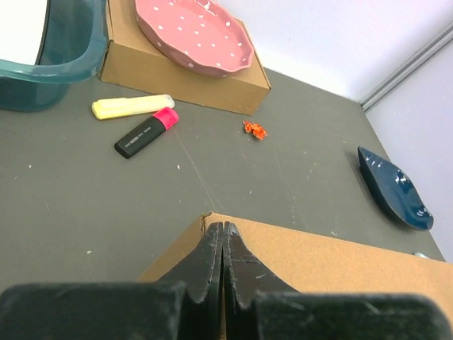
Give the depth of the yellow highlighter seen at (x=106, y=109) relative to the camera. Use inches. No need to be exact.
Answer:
15
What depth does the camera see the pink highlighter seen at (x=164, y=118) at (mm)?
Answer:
414
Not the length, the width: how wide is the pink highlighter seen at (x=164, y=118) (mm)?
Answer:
25
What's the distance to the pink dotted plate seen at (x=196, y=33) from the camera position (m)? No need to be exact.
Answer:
0.46
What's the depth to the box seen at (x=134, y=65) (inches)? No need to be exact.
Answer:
16
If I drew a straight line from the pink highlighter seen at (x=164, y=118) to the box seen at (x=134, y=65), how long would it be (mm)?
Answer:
80
